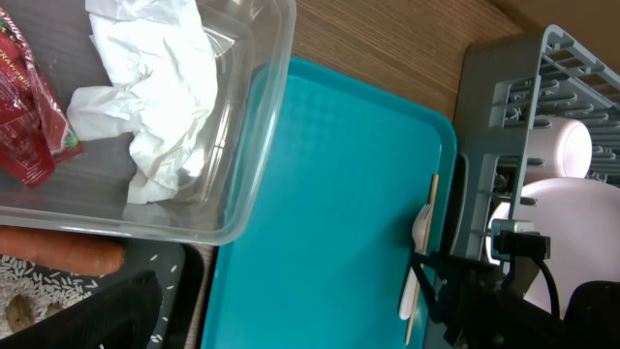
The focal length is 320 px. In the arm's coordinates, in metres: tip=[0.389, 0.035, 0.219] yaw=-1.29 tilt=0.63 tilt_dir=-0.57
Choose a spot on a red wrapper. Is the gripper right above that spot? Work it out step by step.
Red wrapper: pixel (40, 143)
Going straight down, the gripper lands at: (193, 199)
Gap right in the image ≈ -0.104 m
Gap up in the image ≈ 0.047 m
Image right, in the arm's axes = (cos(yaw), sin(yaw)) = (cos(-1.29), sin(-1.29)) = (0.277, -0.961)
Image up, in the arm's axes = (-sin(yaw), cos(yaw)) = (0.961, 0.277)
Move = gap right × image right + gap up × image up = -0.104 × (0.277, -0.961) + 0.047 × (0.961, 0.277) = (0.016, 0.113) m
Target = tip + move = (0.389, 0.035) + (0.016, 0.113) = (0.405, 0.148) m
Distance to move = √(0.016² + 0.113²) = 0.114 m
Lined up (within 0.02 m)? 0.114 ≥ 0.02, so no
